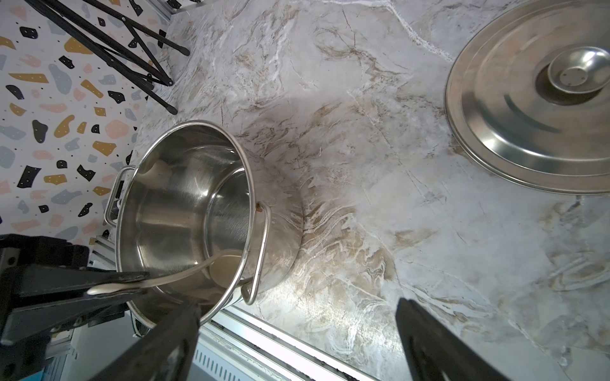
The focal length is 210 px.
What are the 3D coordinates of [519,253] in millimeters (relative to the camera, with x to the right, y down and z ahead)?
(274, 76, 267)

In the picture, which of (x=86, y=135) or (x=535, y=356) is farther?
(x=86, y=135)

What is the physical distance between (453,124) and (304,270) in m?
0.320

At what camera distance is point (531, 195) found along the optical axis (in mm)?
271

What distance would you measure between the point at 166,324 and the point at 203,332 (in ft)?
1.478

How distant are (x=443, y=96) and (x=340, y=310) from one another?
0.355 meters

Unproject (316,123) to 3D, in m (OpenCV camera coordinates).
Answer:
(0.032, -0.121, 0.418)

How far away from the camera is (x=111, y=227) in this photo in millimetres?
687

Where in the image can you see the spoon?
(228, 267)

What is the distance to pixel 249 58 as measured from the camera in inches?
20.75

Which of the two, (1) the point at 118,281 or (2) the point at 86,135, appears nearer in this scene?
(1) the point at 118,281

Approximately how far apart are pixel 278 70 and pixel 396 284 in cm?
45.6

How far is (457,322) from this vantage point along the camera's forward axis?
280 millimetres

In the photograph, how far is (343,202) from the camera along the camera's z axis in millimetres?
369

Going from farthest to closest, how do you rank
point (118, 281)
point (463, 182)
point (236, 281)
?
1. point (463, 182)
2. point (236, 281)
3. point (118, 281)

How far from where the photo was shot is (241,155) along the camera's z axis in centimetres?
25.2

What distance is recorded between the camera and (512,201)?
0.278m

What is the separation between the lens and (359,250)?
13.59 inches

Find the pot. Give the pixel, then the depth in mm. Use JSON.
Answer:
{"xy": [184, 184], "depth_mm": 423}
